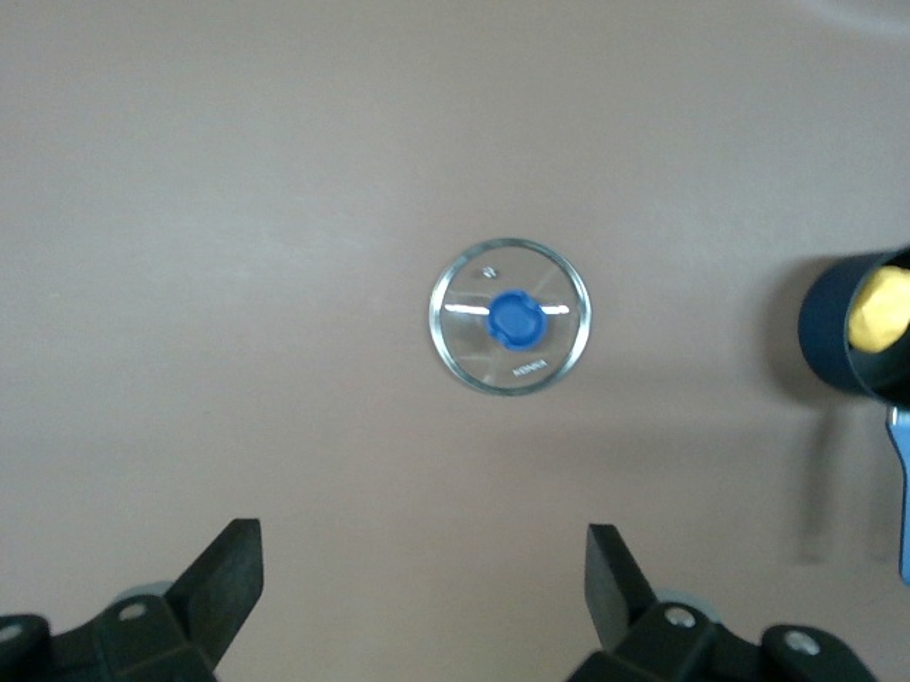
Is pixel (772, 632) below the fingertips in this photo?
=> Yes.
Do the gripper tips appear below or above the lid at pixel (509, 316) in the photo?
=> Below.
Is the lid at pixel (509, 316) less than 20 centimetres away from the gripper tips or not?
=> No.
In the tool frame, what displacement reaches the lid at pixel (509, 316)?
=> Right: 6.0 centimetres, then up: 5.9 centimetres, then forward: 39.3 centimetres.
